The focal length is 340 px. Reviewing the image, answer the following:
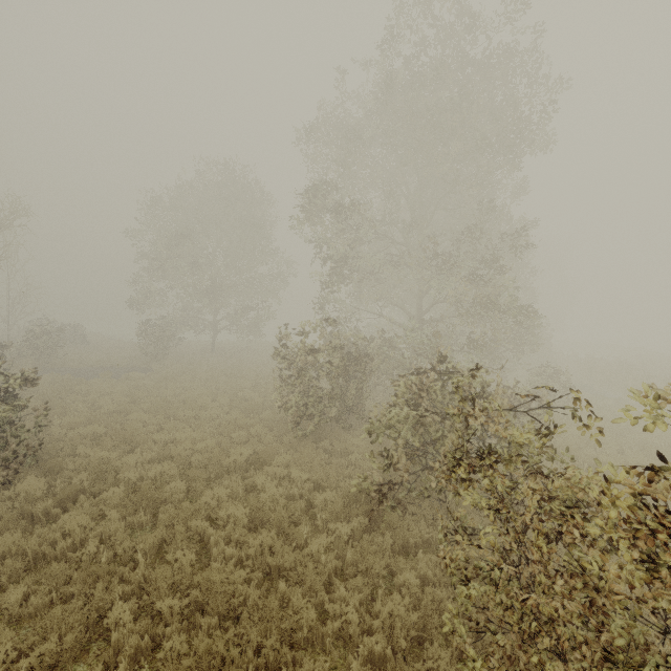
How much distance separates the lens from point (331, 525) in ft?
22.2

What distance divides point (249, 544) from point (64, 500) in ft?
15.0

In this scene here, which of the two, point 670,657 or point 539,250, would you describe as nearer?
point 670,657

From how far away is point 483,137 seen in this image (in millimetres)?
13383

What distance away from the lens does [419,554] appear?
245 inches

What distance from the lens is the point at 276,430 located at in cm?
1204

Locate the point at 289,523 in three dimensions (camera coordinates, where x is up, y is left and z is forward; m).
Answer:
(-3.92, 0.95, 6.98)

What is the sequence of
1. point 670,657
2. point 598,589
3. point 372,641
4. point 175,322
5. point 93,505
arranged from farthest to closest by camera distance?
point 175,322
point 93,505
point 372,641
point 598,589
point 670,657

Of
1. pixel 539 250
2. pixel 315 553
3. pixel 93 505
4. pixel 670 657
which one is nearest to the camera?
pixel 670 657

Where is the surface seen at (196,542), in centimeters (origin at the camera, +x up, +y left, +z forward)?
(-408, 274, 662)

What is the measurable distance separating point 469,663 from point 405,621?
6.05ft

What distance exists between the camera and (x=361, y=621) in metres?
5.15

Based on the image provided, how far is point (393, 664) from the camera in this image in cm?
444

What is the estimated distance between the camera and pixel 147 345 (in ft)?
77.7

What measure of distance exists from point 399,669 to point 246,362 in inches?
920

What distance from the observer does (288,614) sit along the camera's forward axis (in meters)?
4.96

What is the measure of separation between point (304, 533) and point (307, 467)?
2785 mm

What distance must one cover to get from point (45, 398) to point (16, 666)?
13.0 metres

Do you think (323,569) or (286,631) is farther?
(323,569)

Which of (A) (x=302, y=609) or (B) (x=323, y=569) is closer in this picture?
(A) (x=302, y=609)

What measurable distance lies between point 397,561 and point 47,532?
6.47 metres

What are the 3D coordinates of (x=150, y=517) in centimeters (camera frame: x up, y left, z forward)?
(-402, 409, 741)

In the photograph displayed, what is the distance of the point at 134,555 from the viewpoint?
6086 millimetres
